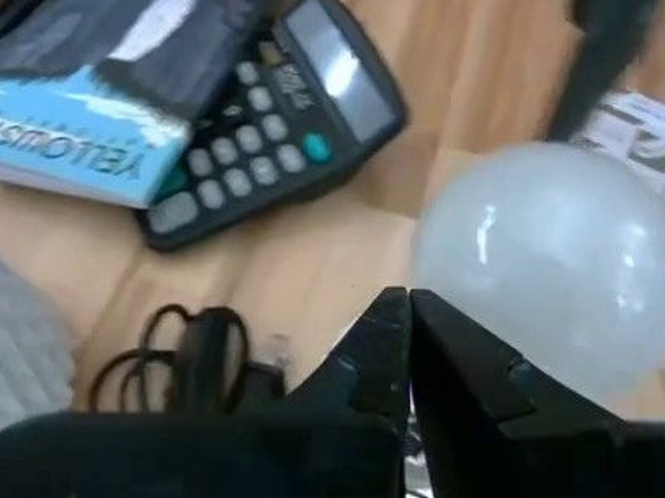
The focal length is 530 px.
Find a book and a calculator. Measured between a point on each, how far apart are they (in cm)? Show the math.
Book: pixel (64, 118), depth: about 26.4 cm
Calculator: pixel (307, 115), depth: about 26.8 cm
Difference in the image plane: about 12.2 cm
Depth difference = 26.8 - 26.4 = 0.4 cm
Distance = sqrt(difference in the image plane^2 + depth difference^2) = sqrt(12.2^2 + 0.4^2) = 12.2 cm
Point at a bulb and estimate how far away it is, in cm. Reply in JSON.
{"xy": [551, 247], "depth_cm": 10.9}
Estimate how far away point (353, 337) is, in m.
0.080
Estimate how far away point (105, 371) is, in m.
0.228
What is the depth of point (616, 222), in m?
0.110
